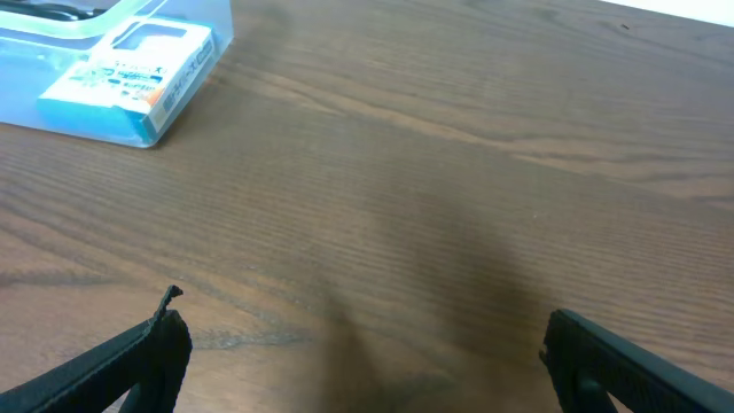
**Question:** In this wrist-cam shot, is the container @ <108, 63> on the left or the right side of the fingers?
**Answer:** left

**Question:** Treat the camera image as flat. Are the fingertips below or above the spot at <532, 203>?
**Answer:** below

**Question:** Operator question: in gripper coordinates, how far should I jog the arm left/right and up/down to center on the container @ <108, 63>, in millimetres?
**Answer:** 197 mm to the left, then 53 mm up

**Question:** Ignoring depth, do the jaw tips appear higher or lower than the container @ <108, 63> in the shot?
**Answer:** lower

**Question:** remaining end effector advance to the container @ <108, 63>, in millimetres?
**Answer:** approximately 227 mm

